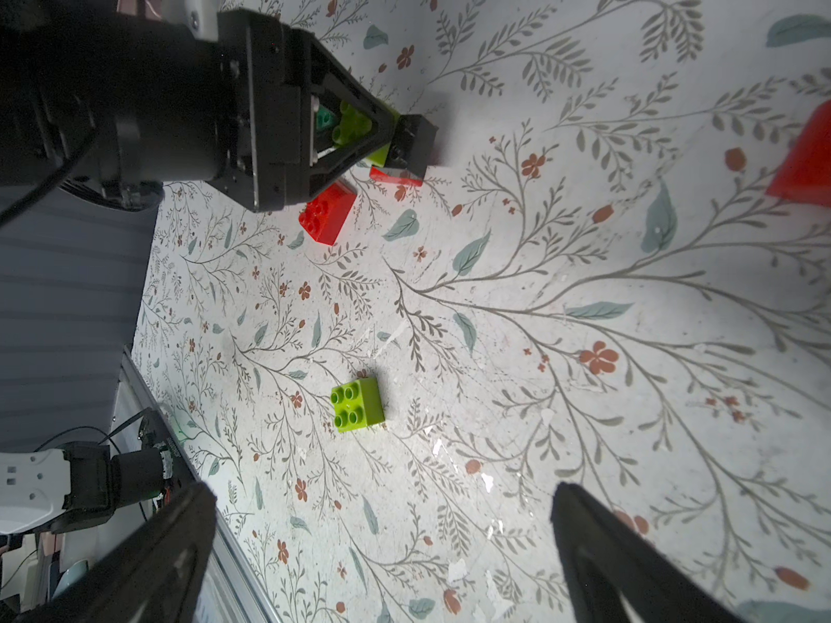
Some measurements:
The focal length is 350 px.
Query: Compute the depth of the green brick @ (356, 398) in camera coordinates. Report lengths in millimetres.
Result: 255 millimetres
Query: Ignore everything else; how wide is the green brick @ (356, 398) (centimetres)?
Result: 3.6 centimetres
